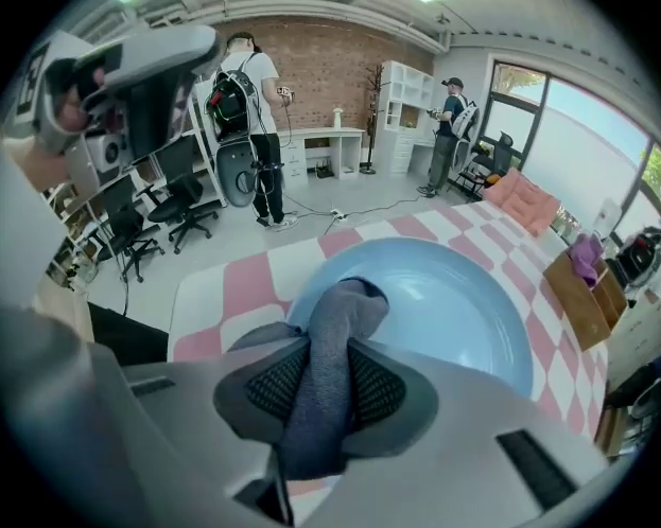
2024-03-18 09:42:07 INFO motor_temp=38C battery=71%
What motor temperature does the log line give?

38 °C

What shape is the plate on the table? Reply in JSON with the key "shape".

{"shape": "round"}

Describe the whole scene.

A gripper holds a dark grey cloth by a light blue plate on a table with a pink and white checked covering. Behind it is a bright room with a brick wall, white desks and shelves, black office chairs and large windows. Two people wearing backpacks and caps stand further back, with cables running along the floor.

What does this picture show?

It shows a gripper holding a dark grey cloth over a table with a blue plate, in a room where two people stand in the background.

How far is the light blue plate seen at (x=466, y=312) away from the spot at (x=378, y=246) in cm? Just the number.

13.5

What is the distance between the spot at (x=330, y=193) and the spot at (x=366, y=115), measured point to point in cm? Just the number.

173.7

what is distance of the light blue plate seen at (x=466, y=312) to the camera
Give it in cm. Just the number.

15.3

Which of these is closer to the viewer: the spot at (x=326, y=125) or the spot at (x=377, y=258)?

spot at (x=377, y=258)

